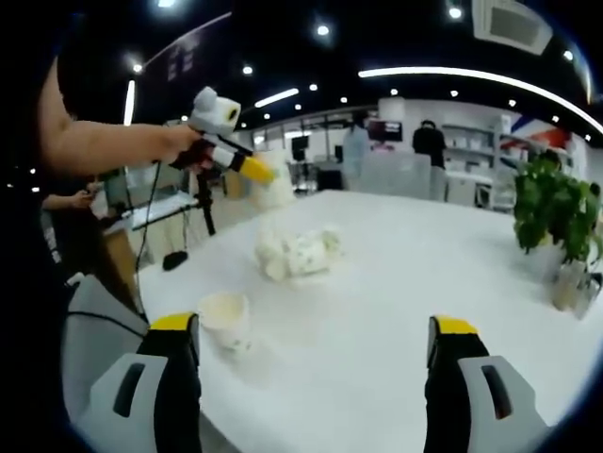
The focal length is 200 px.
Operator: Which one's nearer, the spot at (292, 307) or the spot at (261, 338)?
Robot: The spot at (261, 338)
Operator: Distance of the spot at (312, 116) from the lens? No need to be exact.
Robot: Roughly 495 centimeters
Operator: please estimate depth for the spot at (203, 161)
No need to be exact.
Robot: Roughly 29 centimeters
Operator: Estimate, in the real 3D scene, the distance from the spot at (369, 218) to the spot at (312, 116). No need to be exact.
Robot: Roughly 521 centimeters
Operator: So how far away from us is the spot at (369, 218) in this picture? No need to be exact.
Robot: Roughly 77 centimeters
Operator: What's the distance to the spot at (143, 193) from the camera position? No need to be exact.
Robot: Roughly 383 centimeters
